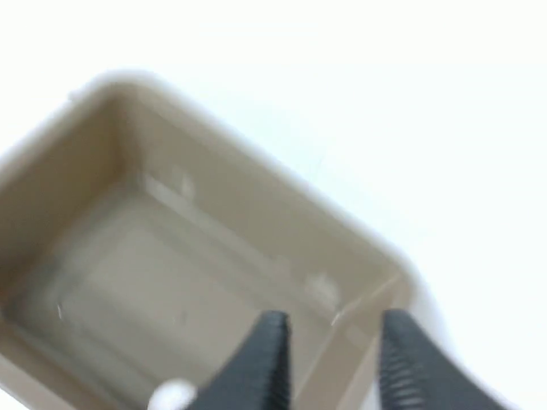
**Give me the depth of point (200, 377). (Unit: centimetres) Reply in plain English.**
Around 41.4 centimetres.

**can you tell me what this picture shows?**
a blurry close view of an open taupe bin on a bright white surface, with a small white object at the bottom and two dark gripper fingers in front.

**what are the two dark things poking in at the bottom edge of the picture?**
gripper fingers

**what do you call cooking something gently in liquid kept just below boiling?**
simmering

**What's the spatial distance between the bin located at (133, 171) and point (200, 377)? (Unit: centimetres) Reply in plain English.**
Roughly 18.6 centimetres.

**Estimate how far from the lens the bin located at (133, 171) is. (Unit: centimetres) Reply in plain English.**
46.5 centimetres from the camera.

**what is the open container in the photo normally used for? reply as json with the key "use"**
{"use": "holding or storing things"}

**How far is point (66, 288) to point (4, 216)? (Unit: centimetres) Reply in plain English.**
7.6 centimetres

